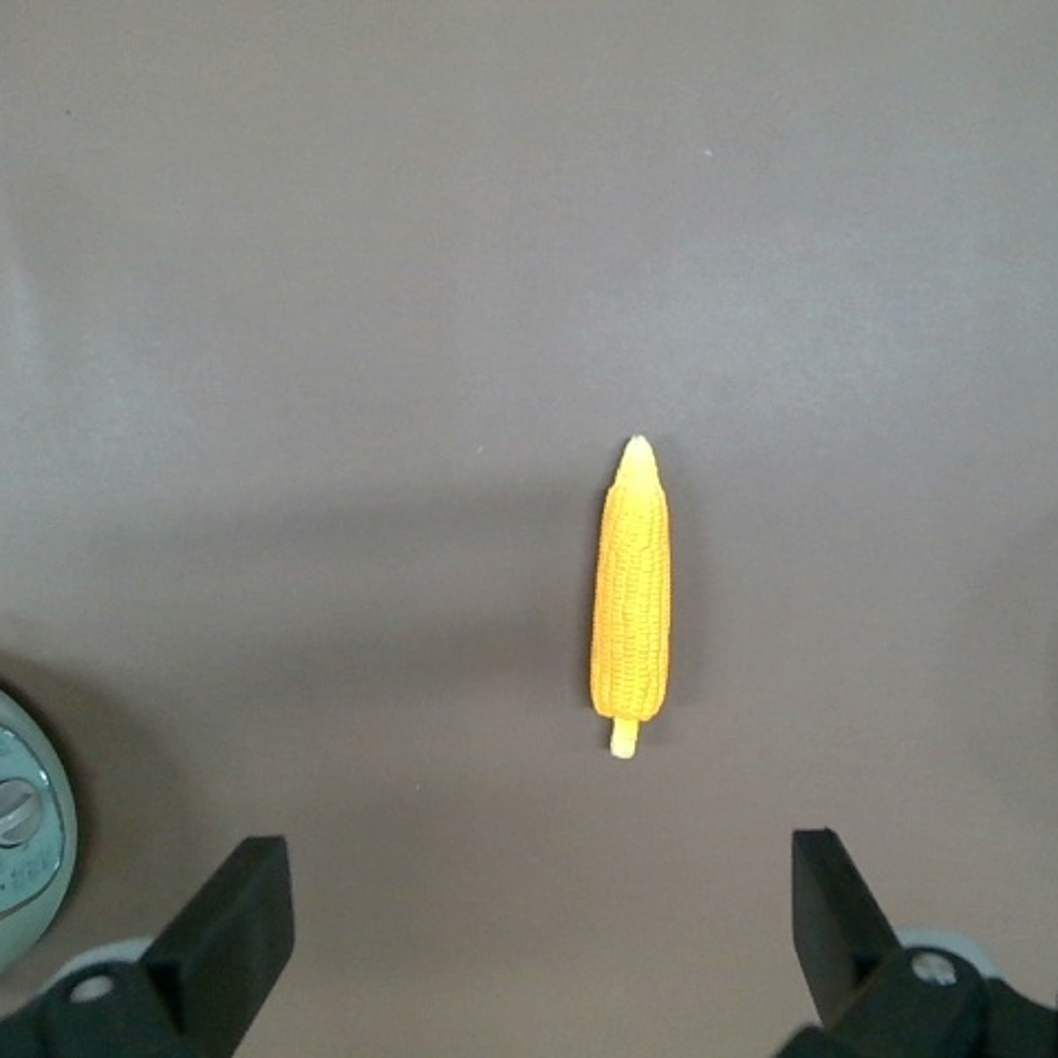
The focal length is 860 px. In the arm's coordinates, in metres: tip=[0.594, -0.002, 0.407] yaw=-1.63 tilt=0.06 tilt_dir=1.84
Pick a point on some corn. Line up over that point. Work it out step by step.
Corn: at (631, 574)
Where the gripper would land: (613, 545)
Gap right in the picture ≈ 0.011 m
Gap up in the picture ≈ -0.017 m
Picture right, in the arm's axes = (cos(yaw), sin(yaw)) = (cos(-1.63), sin(-1.63)) = (-0.059, -0.998)
Picture up, in the arm's axes = (-sin(yaw), cos(yaw)) = (0.998, -0.059)
Move = gap right × picture right + gap up × picture up = 0.011 × (-0.059, -0.998) + (-0.017) × (0.998, -0.059) = (-0.018, -0.010) m
Goal = tip + move = (0.594, -0.002) + (-0.018, -0.010) = (0.576, -0.012) m
Length of the move = √((-0.018)² + (-0.010)²) = 0.021 m
Lined up already (within 0.02 m)? 0.021 ≥ 0.02, so no
